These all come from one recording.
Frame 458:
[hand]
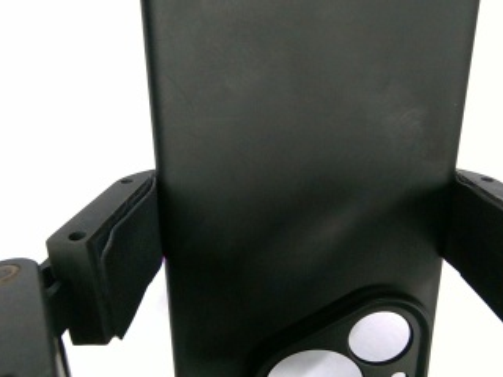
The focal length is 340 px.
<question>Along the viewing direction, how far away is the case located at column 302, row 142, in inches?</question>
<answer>roughly 3.0 in</answer>
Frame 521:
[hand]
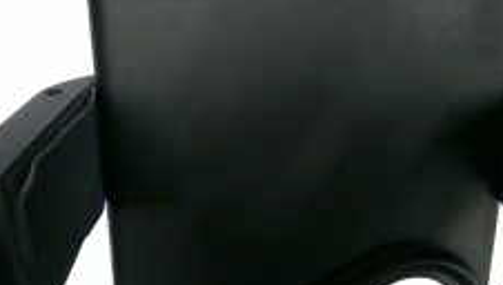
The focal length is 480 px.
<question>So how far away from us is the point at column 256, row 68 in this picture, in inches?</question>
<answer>roughly 3.1 in</answer>
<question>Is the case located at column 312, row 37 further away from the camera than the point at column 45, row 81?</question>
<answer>nope</answer>
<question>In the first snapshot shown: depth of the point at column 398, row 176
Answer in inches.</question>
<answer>roughly 3.1 in</answer>
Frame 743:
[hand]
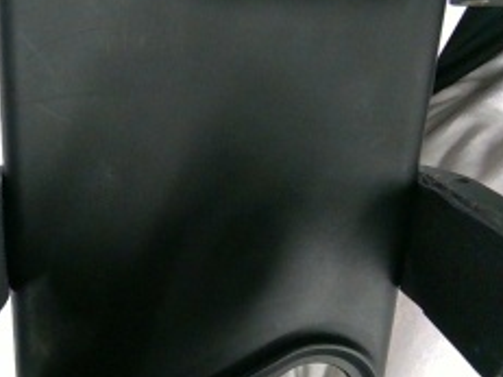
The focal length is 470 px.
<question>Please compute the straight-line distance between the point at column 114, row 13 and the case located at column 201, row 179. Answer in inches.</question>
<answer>roughly 1.2 in</answer>
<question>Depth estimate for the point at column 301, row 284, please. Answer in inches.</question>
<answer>roughly 3.5 in</answer>
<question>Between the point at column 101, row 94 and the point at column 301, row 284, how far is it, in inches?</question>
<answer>roughly 1.9 in</answer>
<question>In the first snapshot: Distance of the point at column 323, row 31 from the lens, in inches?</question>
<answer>roughly 2.7 in</answer>
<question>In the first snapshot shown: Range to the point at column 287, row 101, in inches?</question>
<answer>roughly 2.9 in</answer>
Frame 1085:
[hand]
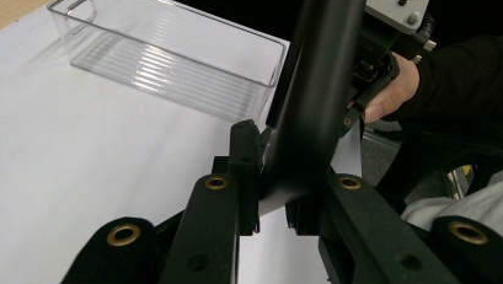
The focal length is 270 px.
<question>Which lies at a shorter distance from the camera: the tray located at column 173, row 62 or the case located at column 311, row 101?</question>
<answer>the case</answer>
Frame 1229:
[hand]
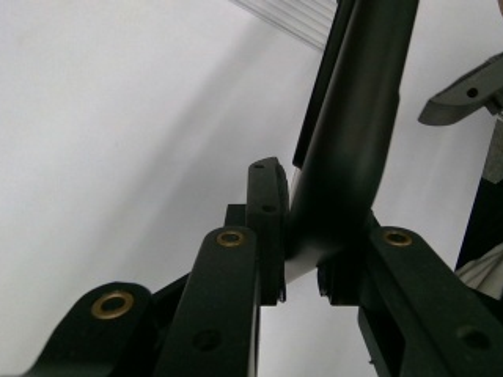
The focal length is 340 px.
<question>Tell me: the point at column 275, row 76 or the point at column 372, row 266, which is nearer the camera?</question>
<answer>the point at column 372, row 266</answer>
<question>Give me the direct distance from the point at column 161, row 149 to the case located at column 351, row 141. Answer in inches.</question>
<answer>roughly 7.9 in</answer>
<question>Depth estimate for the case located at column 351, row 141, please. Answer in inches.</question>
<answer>roughly 2.5 in</answer>
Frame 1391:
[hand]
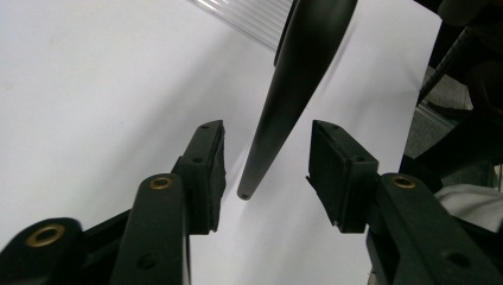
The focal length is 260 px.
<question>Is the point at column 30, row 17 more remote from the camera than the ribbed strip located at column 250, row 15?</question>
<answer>nope</answer>
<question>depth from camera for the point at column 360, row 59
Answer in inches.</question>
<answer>roughly 13.0 in</answer>
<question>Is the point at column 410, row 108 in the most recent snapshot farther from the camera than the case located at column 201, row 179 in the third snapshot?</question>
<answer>yep</answer>
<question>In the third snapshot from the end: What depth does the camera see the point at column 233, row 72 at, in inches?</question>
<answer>roughly 15.9 in</answer>
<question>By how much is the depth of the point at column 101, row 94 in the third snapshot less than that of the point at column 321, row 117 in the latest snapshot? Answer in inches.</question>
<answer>8.3 in</answer>
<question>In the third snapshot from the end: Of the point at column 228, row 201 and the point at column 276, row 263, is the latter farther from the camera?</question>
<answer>yep</answer>
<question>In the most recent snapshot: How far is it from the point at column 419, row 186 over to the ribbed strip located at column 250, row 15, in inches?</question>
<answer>roughly 11.7 in</answer>
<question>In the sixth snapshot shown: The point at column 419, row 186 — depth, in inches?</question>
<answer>roughly 2.7 in</answer>
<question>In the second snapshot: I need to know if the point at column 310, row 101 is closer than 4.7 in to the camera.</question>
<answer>yep</answer>
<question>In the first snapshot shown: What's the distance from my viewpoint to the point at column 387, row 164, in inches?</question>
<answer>roughly 3.1 in</answer>
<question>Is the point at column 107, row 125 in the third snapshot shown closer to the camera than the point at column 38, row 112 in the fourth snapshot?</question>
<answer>yep</answer>
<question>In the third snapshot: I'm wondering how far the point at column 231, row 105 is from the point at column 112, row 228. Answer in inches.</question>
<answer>roughly 1.1 in</answer>
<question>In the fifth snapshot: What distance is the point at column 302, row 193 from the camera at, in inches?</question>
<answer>roughly 2.8 in</answer>
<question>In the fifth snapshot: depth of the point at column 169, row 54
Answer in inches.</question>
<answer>roughly 10.7 in</answer>
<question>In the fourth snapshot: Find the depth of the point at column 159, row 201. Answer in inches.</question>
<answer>roughly 10.3 in</answer>
